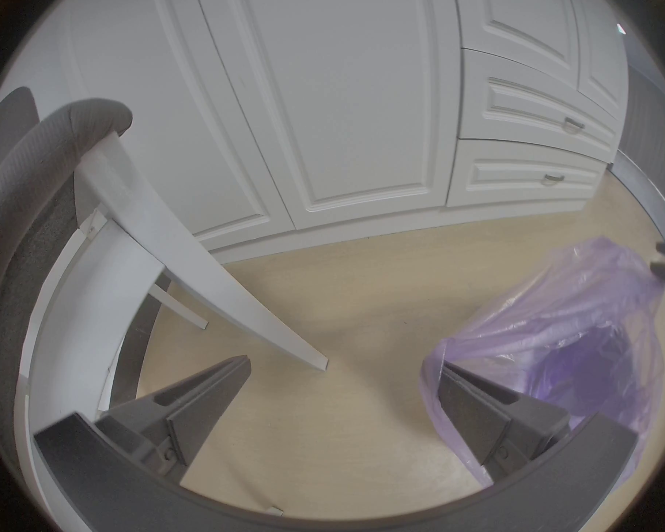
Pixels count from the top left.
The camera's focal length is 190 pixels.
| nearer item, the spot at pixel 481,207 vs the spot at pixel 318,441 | spot at pixel 318,441 |
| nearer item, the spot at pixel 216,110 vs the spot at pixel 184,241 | spot at pixel 184,241 |
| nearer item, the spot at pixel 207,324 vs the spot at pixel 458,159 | spot at pixel 458,159 |
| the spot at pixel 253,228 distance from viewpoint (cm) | 48.0 |
